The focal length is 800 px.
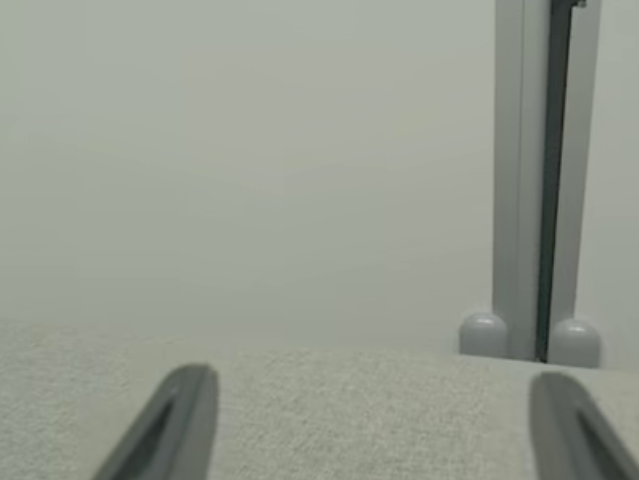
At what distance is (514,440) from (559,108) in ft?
1.12

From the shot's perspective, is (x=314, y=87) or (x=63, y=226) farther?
(x=63, y=226)

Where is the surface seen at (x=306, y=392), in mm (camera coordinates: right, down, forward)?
(-5, 60, 304)

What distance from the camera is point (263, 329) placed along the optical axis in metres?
0.69

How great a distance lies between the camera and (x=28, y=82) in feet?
2.24

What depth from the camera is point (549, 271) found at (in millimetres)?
591

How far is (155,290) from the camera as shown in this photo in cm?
71.6

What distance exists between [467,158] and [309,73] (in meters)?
0.13

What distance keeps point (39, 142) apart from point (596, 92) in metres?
0.46

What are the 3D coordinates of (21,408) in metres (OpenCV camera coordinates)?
(-0.115, 0.066, 0.307)

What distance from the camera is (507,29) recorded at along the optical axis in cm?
53.1

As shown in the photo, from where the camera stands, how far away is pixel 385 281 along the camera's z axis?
62.9cm

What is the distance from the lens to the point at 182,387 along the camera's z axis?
0.326ft

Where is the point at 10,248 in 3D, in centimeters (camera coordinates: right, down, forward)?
(-28.8, 1.0, 76.2)

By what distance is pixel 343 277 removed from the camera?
64.2 cm

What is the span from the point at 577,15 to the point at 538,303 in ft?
0.70

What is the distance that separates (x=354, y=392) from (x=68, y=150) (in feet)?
1.54

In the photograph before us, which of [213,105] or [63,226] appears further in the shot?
[63,226]

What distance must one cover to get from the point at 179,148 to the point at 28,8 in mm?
156

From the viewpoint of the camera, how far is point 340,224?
2.051 ft
